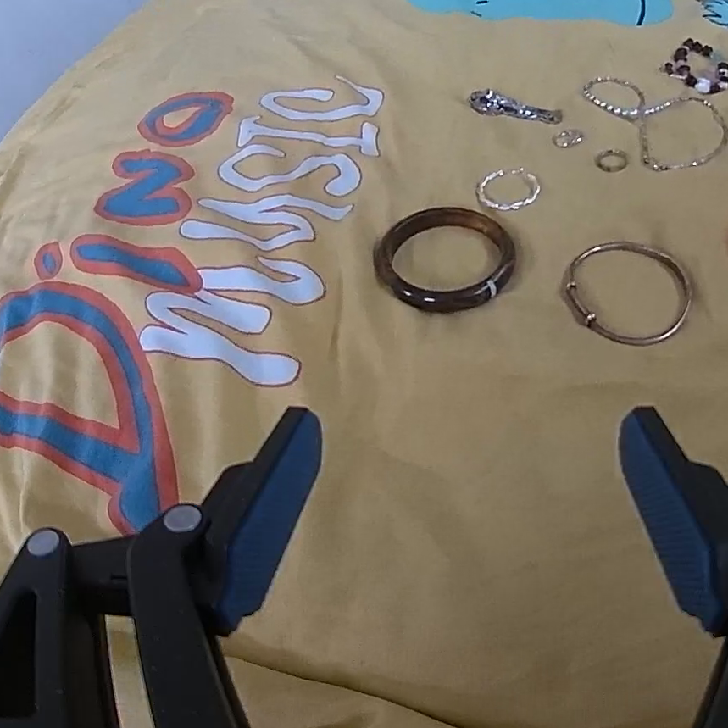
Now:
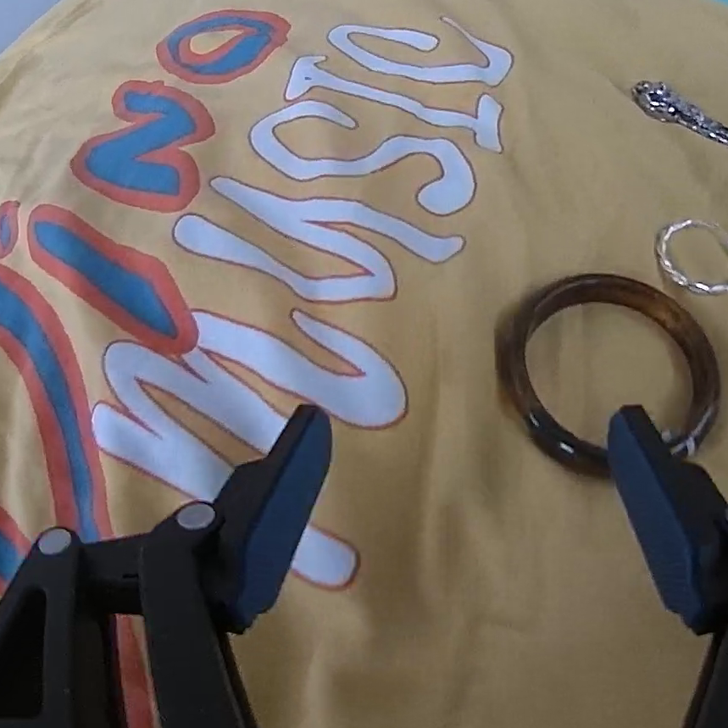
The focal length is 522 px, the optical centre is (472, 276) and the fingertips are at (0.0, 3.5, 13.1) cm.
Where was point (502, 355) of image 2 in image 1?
[376, 258]
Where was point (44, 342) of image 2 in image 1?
[97, 313]
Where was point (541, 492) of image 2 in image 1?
[402, 322]
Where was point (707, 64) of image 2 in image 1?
[526, 69]
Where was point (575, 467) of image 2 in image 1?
[421, 306]
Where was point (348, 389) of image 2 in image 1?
[291, 287]
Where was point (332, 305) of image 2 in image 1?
[279, 249]
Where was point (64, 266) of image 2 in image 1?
[109, 264]
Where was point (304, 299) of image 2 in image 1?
[263, 250]
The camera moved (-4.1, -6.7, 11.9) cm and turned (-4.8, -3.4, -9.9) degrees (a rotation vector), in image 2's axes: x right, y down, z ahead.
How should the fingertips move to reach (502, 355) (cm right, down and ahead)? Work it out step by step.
In image 1: (376, 258)
Lens distortion: small
With the camera's turn undone = (376, 258) rotated by (4.8, 3.4, 9.9) degrees = (415, 201)
Shift in y = 201 − 355 = -154 px
Pixels from centre = 201 − 276 = -75 px
Depth = (focal length × move down − pixels from centre × move ahead) / shift = (522 × (-6.7) − (-75) × 11.9) / (-154) = (-3497.4 − (-892.5)) / (-154) = -2604.9 / (-154) = 16.9 cm
Right of the camera = (x − centre x) × depth / focal length = (502 − 472) × 16.9 / 522 = 1.0 cm
Down from the camera = (y − centre y) × depth / focal length = (355 − 276) × 16.9 / 522 = 2.6 cm
From the fingertips = (right, down, depth) − fingertips = (1.0, 2.6, 16.9) − (0.0, 3.5, 13.1) = (1.0, -0.9, 3.8) cm
If I closed now, would that point be between the fingertips? no
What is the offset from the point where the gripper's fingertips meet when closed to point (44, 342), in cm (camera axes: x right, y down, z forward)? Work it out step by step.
In image 1: (97, 313)
Lens distortion: too large to triangulate
Depth ≈ 16.1 cm
Right of the camera ≈ -17.8 cm
Down from the camera ≈ 2.8 cm
From the fingertips = (right, down, depth) − fingertips = (-17.8, 2.8, 16.1) − (0.0, 3.5, 13.1) = (-17.8, -0.7, 3.0) cm
If I closed now, would that point be between the fingertips? no
